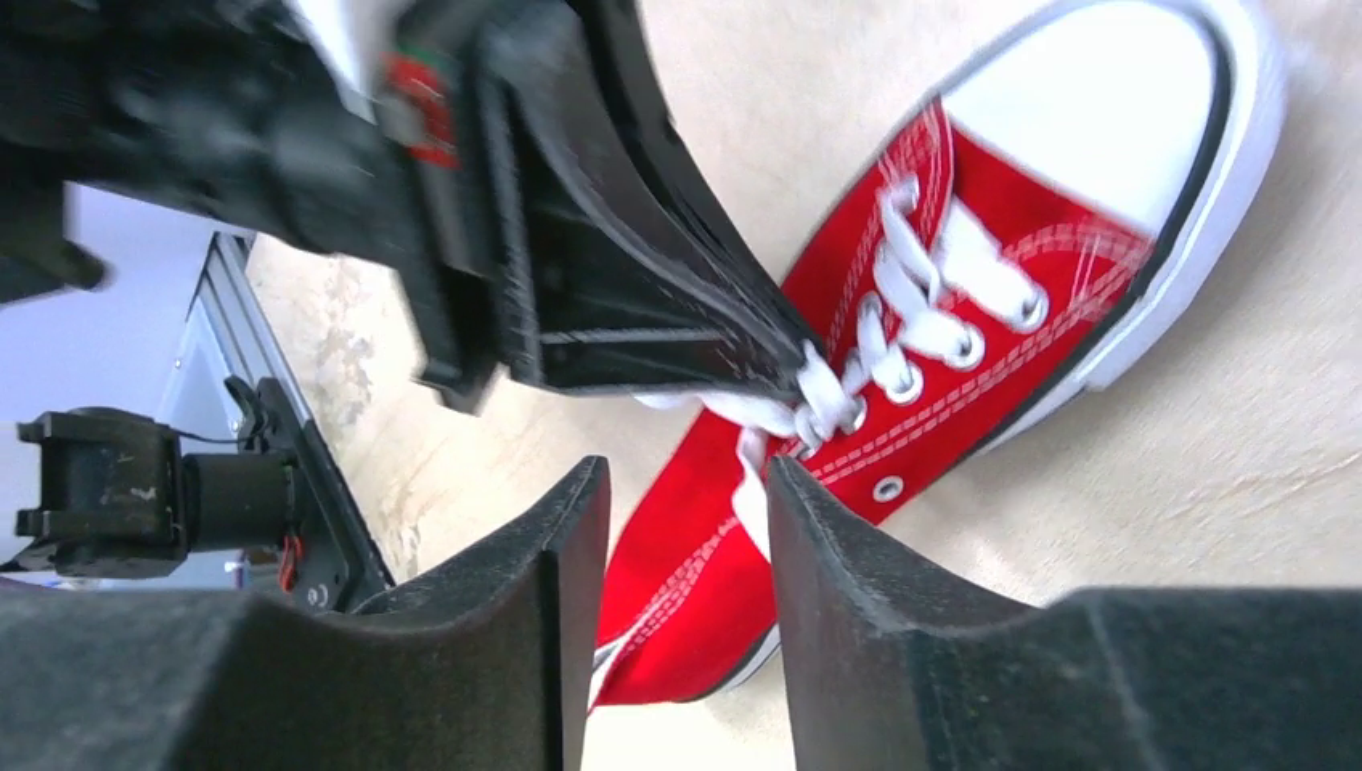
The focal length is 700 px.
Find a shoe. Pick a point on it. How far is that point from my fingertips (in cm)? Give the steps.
Where the fingertips would meet: at (686, 468), depth ≈ 15.0 cm
Shoe: at (1009, 256), depth ≈ 15.9 cm
Ahead = object depth - fingertip depth = 15.9 - 15.0 = 0.9 cm
Right of the fingertips ≈ 7.4 cm
Down from the fingertips ≈ -4.8 cm
Distance = √(ahead² + right² + down²) = √(0.9² + 7.4² + (-4.8)²) = 8.9 cm
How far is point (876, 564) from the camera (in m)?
0.087
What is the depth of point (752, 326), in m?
0.178
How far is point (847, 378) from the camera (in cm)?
19.4
